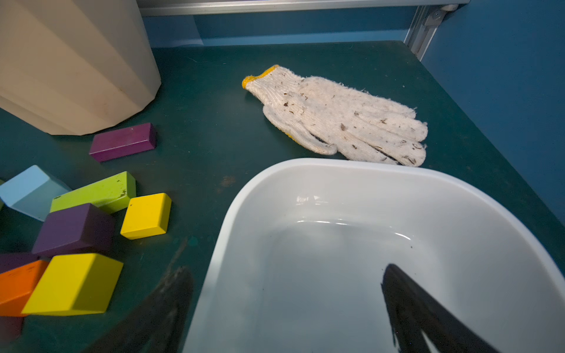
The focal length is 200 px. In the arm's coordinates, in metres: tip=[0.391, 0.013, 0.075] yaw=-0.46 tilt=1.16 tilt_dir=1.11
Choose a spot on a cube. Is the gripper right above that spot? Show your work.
Cube: at (72, 228)
Going straight down, the gripper lands at: (283, 299)
Error right in the image ~ -0.154 m
Error up in the image ~ 0.036 m
Image right, in the arm's axes = (cos(yaw), sin(yaw)) = (cos(-0.46), sin(-0.46)) = (0.896, -0.444)
Image up, in the arm's axes = (-sin(yaw), cos(yaw)) = (0.444, 0.896)
Move = error right * image right + error up * image up = -0.154 * (0.896, -0.444) + 0.036 * (0.444, 0.896) = (-0.122, 0.101) m
Target = tip + move = (0.391, 0.013) + (-0.122, 0.101) = (0.269, 0.114) m
Length of the move = sqrt((-0.122)**2 + 0.101**2) = 0.158 m
Lined up (within 0.02 m)? 0.158 >= 0.02, so no
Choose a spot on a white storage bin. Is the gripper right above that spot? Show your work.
White storage bin: at (336, 177)
Going straight down, the gripper lands at: (283, 299)
Error right in the image ~ 0.036 m
Error up in the image ~ 0.062 m
Image right, in the arm's axes = (cos(yaw), sin(yaw)) = (cos(-0.46), sin(-0.46)) = (0.896, -0.444)
Image up, in the arm's axes = (-sin(yaw), cos(yaw)) = (0.444, 0.896)
Move = error right * image right + error up * image up = 0.036 * (0.896, -0.444) + 0.062 * (0.444, 0.896) = (0.060, 0.040) m
Target = tip + move = (0.391, 0.013) + (0.060, 0.040) = (0.451, 0.053) m
Length of the move = sqrt(0.060**2 + 0.040**2) = 0.072 m
Lined up (within 0.02 m)? 0.072 >= 0.02, so no
